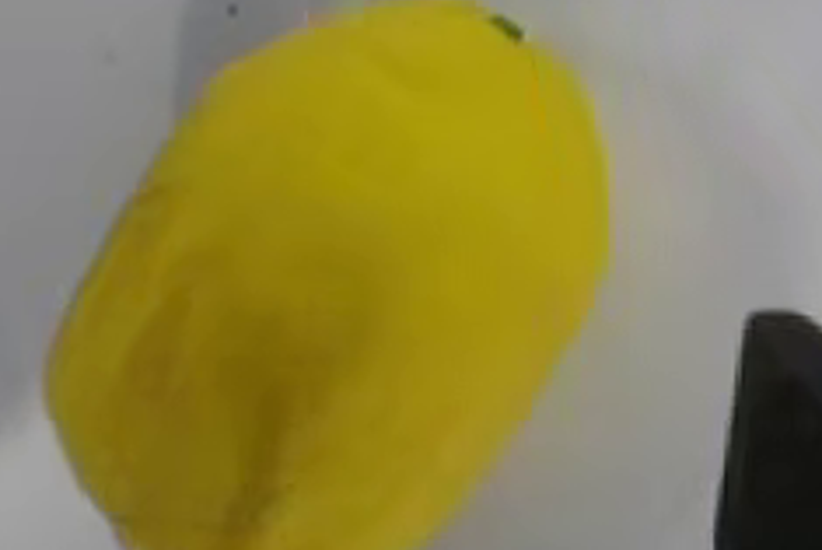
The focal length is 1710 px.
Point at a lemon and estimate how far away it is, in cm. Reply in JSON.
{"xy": [334, 296], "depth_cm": 16.5}
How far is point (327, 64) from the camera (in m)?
0.174
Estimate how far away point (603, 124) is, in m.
0.197
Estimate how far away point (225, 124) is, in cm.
17.4
